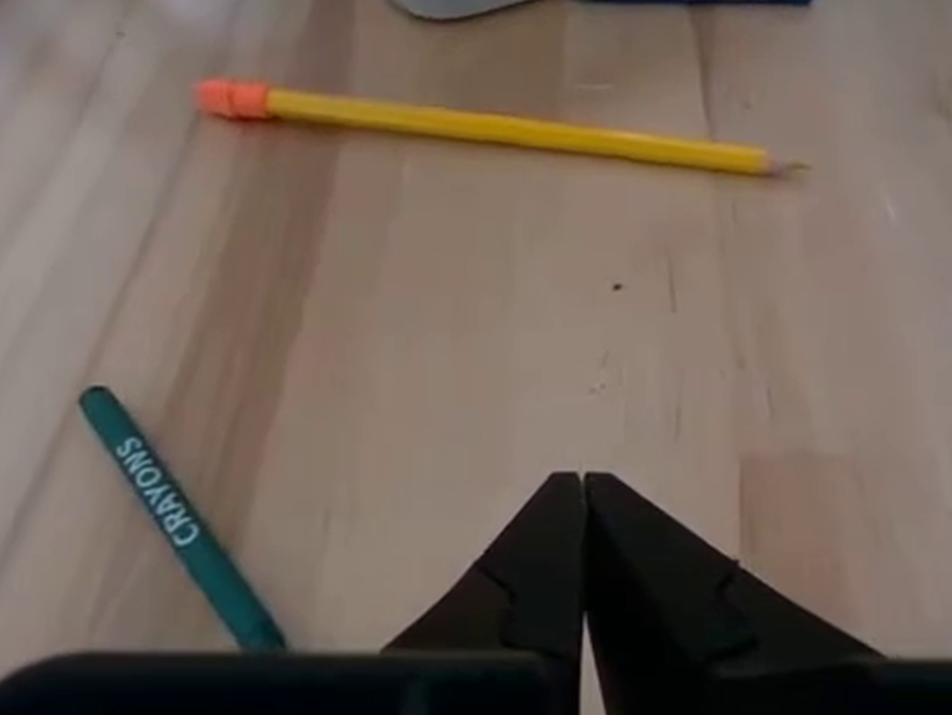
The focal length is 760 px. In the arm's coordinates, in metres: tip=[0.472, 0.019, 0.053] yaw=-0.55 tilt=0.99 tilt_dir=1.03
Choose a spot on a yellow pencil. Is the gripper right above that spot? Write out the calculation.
Yellow pencil: at (500, 131)
Where the gripper would land: (579, 640)
Gap right in the picture ≈ -0.017 m
Gap up in the picture ≈ 0.149 m
Picture right, in the arm's axes = (cos(yaw), sin(yaw)) = (cos(-0.55), sin(-0.55)) = (0.853, -0.523)
Picture up, in the arm's axes = (-sin(yaw), cos(yaw)) = (0.523, 0.853)
Move = gap right · picture right + gap up · picture up = -0.017 · (0.853, -0.523) + 0.149 · (0.523, 0.853) = (0.063, 0.136) m
Target = tip + move = (0.472, 0.019) + (0.063, 0.136) = (0.535, 0.155) m
Distance to move = √(0.063² + 0.136²) = 0.150 m
Lined up (within 0.02 m)? 0.150 ≥ 0.02, so no
